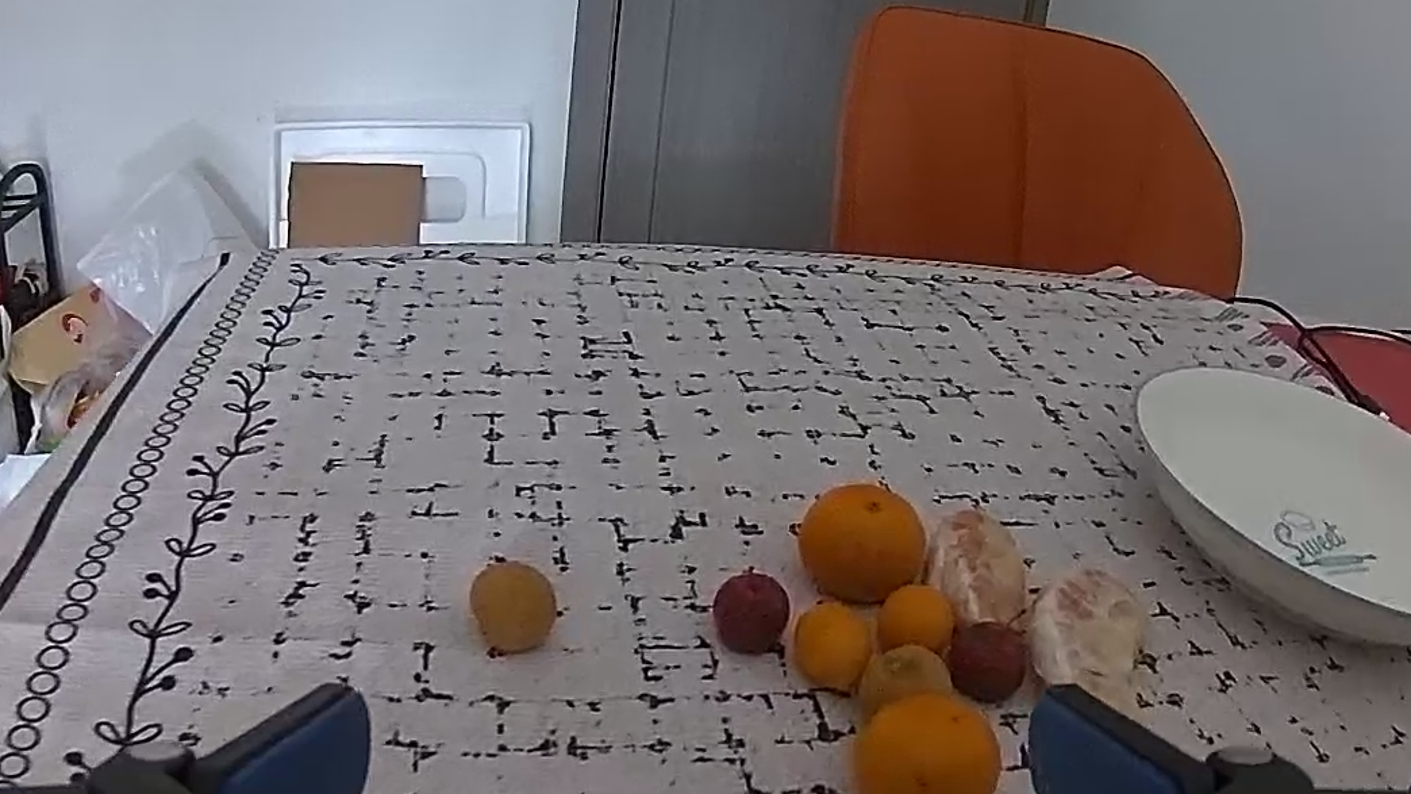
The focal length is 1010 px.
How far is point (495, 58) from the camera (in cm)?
163.3
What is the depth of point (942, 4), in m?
1.707
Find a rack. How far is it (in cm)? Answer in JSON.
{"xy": [20, 200], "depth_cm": 145.4}
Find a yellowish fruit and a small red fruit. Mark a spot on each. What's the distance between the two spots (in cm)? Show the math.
Yellowish fruit: pixel (831, 647), depth ≈ 29.2 cm
Small red fruit: pixel (749, 603), depth ≈ 30.5 cm
Offset in the image plane ≈ 2.7 cm
Depth offset = 30.5 − 29.2 = 1.3 cm
Total distance = √(offset in the image plane² + depth offset²) = √(2.7² + 1.3²) = 3.0 cm
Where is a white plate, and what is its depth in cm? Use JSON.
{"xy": [1304, 494], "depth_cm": 42.6}
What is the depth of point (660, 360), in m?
0.475
